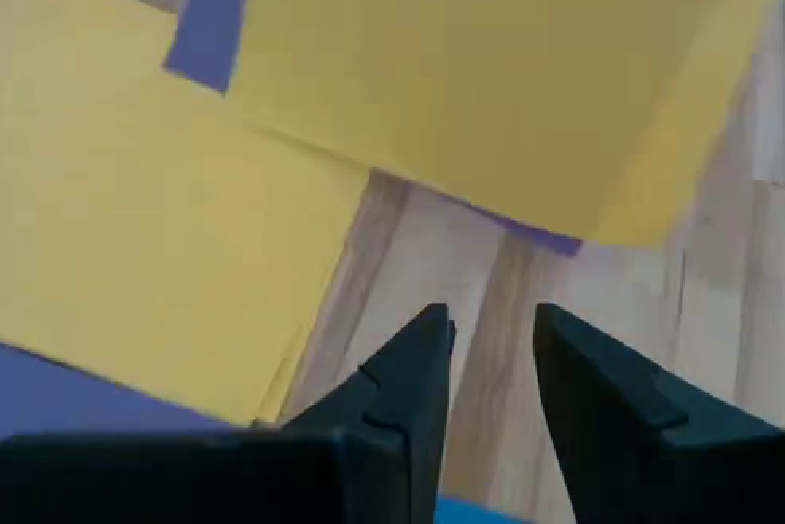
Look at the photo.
Is the purple sheet seen at 8,394 leftward or rightward of the gripper?
left
If we only count the gripper's forward direction, how far is the yellow sheet seen at 144,226 from the fingertips? Report lengths in cm.
19.6
Camera distance of the purple sheet seen at 8,394? Report lengths in cm.
26.7
Do I correct left or right to get aligned with the yellow sheet seen at 144,226?
left
